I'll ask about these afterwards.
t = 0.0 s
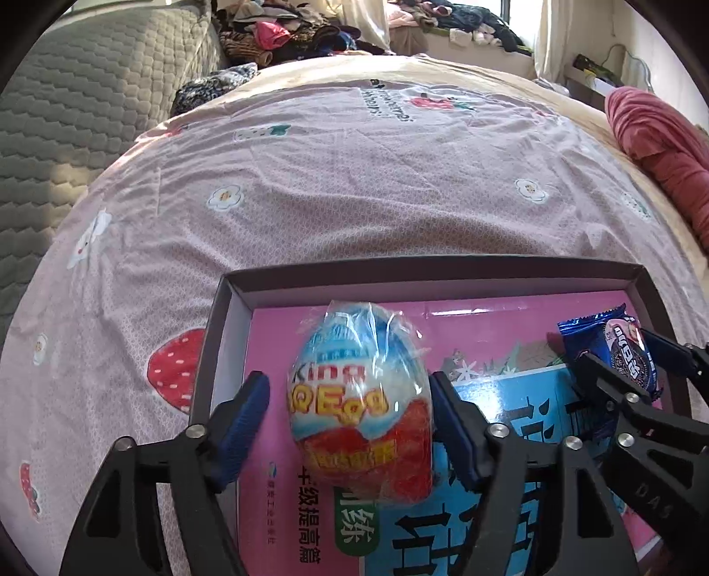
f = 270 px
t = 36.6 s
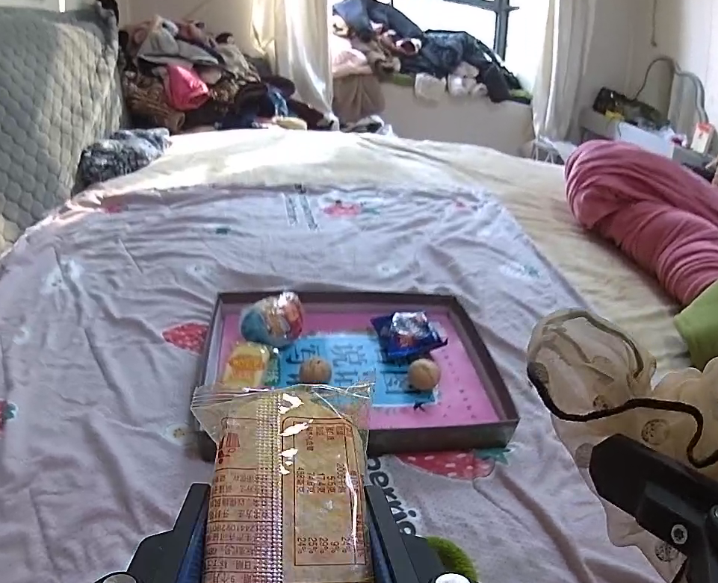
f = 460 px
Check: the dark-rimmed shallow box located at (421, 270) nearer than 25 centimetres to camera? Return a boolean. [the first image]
True
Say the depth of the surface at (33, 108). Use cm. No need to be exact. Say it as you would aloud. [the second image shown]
Eighty-eight centimetres.
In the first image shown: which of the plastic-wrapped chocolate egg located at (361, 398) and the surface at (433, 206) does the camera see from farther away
The surface at (433, 206).
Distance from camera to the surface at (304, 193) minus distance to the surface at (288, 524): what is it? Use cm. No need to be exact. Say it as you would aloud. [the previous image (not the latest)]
Ten centimetres.
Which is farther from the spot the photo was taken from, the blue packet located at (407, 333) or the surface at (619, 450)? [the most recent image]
The blue packet located at (407, 333).
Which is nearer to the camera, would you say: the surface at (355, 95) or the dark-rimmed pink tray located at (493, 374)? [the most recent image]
The dark-rimmed pink tray located at (493, 374).
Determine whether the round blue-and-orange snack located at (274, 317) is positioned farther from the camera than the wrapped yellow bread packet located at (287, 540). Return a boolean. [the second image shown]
True
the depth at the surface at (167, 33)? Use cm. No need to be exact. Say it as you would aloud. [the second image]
One hundred seventy-one centimetres.
